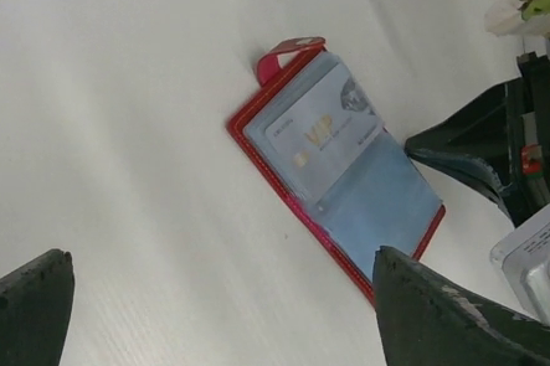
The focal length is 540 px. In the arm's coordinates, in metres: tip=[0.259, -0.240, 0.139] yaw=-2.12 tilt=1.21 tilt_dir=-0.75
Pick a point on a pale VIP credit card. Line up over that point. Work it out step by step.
Pale VIP credit card: pixel (319, 135)
Going straight down, the gripper lands at: (99, 297)
Offset right in the picture ≈ 0.129 m
Offset up in the picture ≈ 0.103 m
Picture right, in the arm's axes = (cos(yaw), sin(yaw)) = (cos(-2.12), sin(-2.12)) = (-0.522, -0.853)
Picture up, in the arm's axes = (-sin(yaw), cos(yaw)) = (0.853, -0.522)
Move = offset right * picture right + offset up * picture up = 0.129 * (-0.522, -0.853) + 0.103 * (0.853, -0.522) = (0.021, -0.164) m
Goal = tip + move = (0.259, -0.240) + (0.021, -0.164) = (0.280, -0.404) m
Length of the move = sqrt(0.021^2 + (-0.164)^2) = 0.165 m
Lined up already (within 0.02 m)? 0.165 >= 0.02, so no
